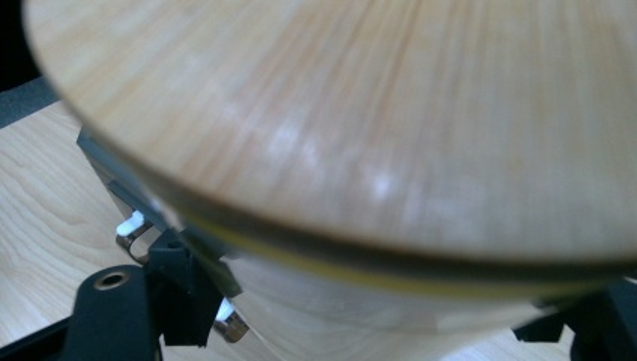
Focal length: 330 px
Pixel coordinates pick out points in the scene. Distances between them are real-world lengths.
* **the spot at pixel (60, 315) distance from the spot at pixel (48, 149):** 23.8 cm
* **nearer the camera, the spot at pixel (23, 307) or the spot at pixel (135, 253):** the spot at pixel (135, 253)
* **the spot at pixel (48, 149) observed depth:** 43.9 cm
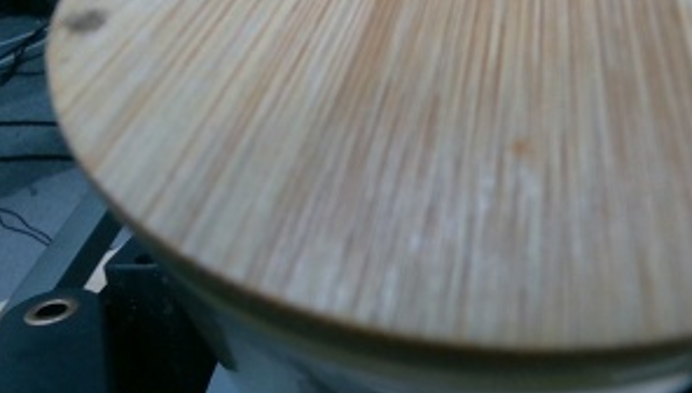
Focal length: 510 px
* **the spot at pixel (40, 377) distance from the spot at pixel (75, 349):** 0.6 cm
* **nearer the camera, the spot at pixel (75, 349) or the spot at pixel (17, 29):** the spot at pixel (75, 349)
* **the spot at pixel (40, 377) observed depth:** 6.5 cm
